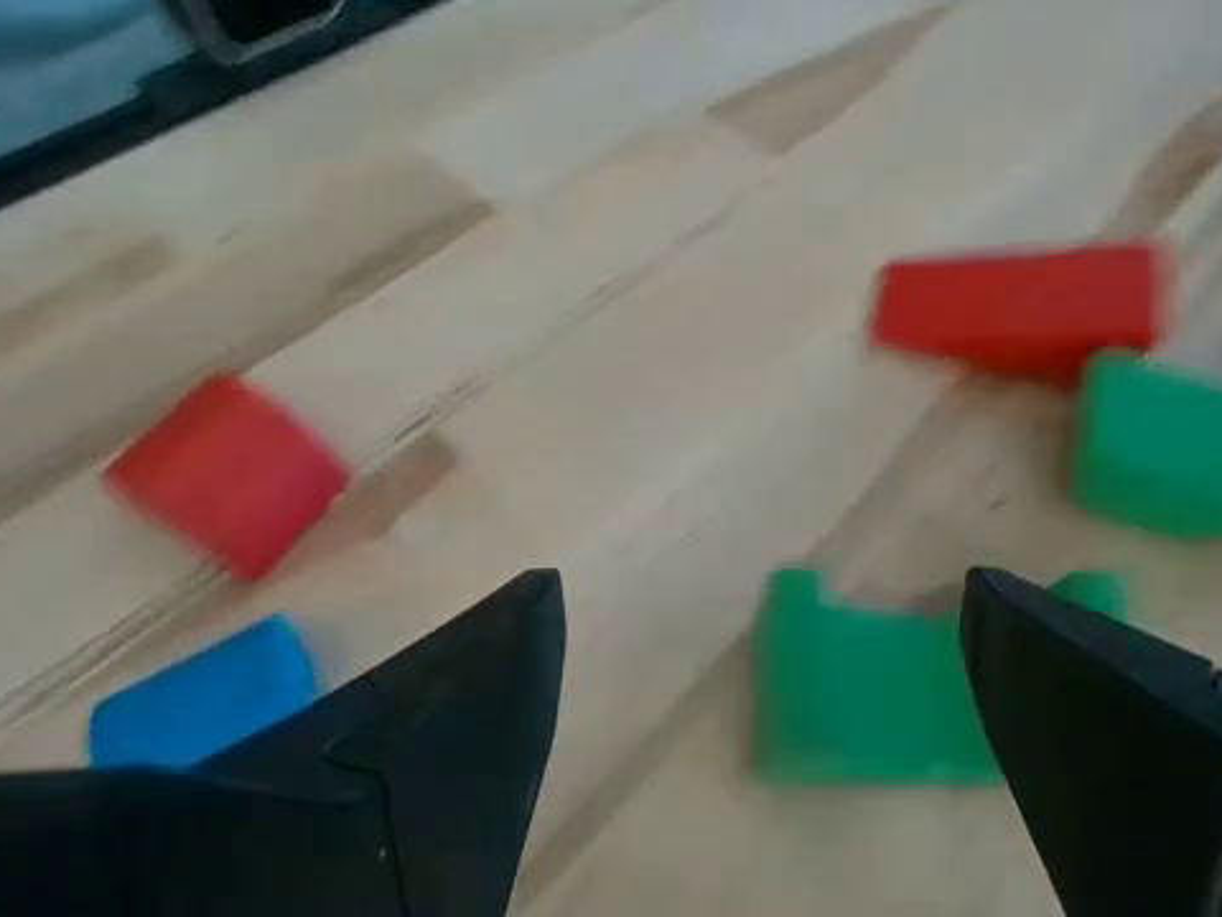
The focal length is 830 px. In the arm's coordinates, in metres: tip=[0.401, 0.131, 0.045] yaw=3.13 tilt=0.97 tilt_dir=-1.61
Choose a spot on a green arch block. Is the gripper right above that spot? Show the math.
Green arch block: pixel (871, 689)
Where the gripper would land: (740, 728)
Offset right in the image ≈ 0.022 m
Offset up in the image ≈ 0.003 m
Image right, in the arm's axes = (cos(yaw), sin(yaw)) = (cos(3.13), sin(3.13)) = (-1.000, 0.012)
Image up, in the arm's axes = (-sin(yaw), cos(yaw)) = (-0.012, -1.000)
Move = offset right * image right + offset up * image up = 0.022 * (-1.000, 0.012) + 0.003 * (-0.012, -1.000) = (-0.022, -0.003) m
Goal = tip + move = (0.401, 0.131) + (-0.022, -0.003) = (0.379, 0.128) m
Distance to move = sqrt((-0.022)^2 + (-0.003)^2) = 0.022 m
Lined up (within 0.02 m)? 0.022 >= 0.02, so no
